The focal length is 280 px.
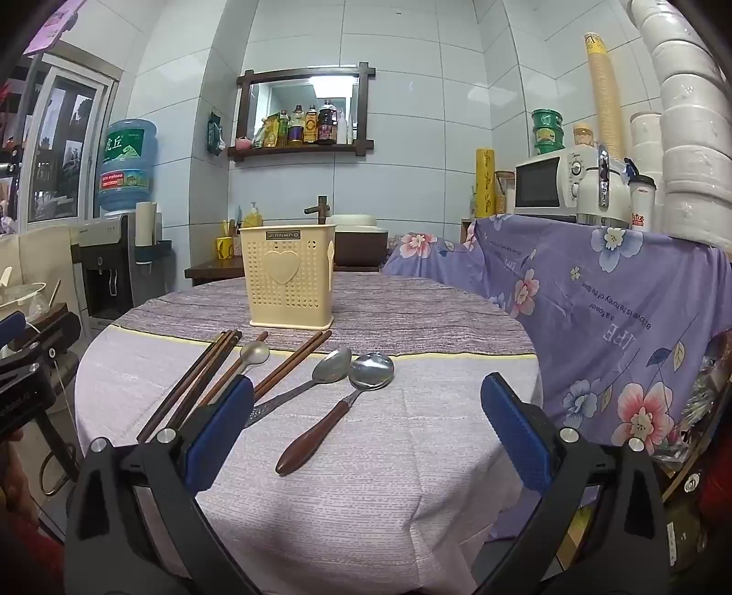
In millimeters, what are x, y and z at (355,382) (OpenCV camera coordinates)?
(-11, 88, 274)

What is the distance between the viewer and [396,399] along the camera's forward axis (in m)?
0.249

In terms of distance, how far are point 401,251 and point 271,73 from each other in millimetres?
1270

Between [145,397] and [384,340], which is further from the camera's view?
[384,340]

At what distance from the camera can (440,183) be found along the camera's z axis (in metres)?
1.403

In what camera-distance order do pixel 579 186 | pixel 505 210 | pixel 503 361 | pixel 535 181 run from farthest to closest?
pixel 505 210, pixel 535 181, pixel 579 186, pixel 503 361

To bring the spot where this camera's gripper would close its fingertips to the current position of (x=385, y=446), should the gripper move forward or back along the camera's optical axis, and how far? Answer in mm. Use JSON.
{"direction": "forward", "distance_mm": 59}

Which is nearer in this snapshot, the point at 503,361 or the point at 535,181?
the point at 503,361

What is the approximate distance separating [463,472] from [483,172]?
4.428 ft

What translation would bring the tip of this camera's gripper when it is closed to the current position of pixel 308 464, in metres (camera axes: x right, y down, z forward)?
(-0.042, 0.081, 0.039)

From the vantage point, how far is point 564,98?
742 millimetres

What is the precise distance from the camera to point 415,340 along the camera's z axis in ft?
1.270

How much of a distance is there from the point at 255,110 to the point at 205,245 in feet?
2.694

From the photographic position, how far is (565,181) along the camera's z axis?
69.9 centimetres

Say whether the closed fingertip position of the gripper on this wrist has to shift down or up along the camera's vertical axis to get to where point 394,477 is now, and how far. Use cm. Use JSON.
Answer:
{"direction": "down", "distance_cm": 8.4}

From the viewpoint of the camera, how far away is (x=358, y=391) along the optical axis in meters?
0.265

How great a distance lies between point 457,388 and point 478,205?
3.977 feet

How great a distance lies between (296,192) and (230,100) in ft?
2.291

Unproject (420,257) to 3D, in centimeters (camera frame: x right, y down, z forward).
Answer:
(19.1, -13.5, 99.0)

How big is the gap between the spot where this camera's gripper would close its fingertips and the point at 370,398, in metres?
0.138

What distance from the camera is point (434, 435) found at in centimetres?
20.0

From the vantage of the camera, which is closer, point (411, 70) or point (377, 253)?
point (377, 253)

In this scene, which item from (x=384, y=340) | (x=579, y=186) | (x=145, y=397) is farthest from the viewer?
(x=579, y=186)

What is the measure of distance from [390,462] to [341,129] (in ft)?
4.689

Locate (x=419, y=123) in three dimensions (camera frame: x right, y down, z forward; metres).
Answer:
(0.285, -0.937, 1.310)

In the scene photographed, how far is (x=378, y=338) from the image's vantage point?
39.3cm

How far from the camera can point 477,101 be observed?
127.6cm
